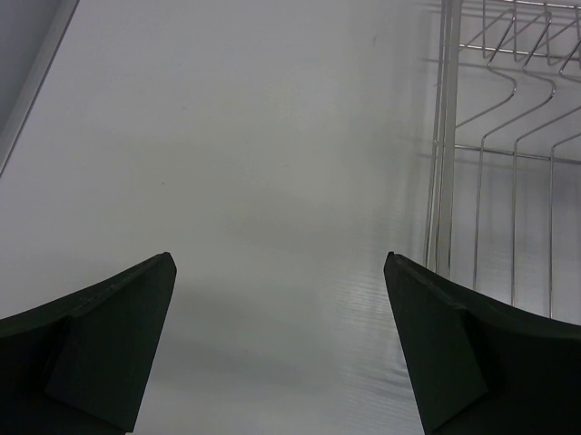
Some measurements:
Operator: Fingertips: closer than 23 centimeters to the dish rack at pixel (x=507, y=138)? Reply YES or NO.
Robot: NO
